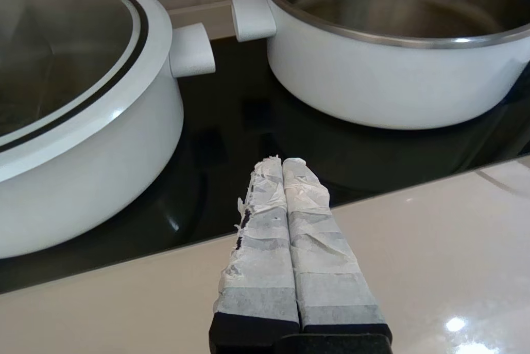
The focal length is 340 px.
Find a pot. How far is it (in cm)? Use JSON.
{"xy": [403, 87], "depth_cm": 33.0}
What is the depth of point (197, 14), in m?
0.532
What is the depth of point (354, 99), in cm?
36.2
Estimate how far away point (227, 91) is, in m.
0.441
